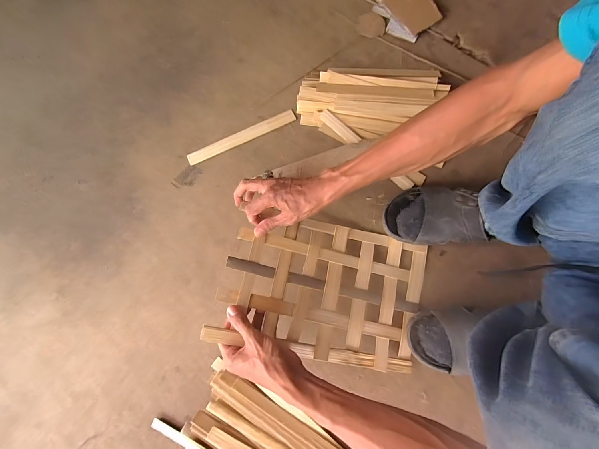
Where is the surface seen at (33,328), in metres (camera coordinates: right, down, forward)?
(-0.469, 0.183, 0.501)

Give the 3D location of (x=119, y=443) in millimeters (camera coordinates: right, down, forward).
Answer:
(-293, 357, 465)

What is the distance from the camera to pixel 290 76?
60.0 cm

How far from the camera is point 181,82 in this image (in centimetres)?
60.2

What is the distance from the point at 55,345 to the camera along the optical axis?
1.622ft

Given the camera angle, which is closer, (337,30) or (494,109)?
(494,109)

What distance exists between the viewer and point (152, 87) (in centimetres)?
59.5

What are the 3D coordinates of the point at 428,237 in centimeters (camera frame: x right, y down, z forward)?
(22.5, 2.3, 49.7)

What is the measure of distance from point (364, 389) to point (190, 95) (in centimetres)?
65.5

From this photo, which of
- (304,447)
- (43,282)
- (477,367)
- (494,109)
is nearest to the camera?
(477,367)

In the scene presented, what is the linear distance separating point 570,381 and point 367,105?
0.514 metres

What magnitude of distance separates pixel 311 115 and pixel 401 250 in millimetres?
316

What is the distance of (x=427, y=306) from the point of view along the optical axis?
50.8 cm

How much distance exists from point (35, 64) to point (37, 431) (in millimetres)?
720

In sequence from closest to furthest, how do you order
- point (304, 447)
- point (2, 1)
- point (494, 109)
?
point (494, 109), point (304, 447), point (2, 1)

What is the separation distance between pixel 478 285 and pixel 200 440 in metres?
0.537

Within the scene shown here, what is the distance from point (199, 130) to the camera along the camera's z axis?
57.6 centimetres

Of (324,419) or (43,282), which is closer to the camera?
(324,419)

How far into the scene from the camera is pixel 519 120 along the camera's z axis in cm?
31.2

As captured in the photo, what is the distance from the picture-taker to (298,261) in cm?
48.1

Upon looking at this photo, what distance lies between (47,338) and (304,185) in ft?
1.713

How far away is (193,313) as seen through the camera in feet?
1.657

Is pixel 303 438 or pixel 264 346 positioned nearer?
pixel 264 346
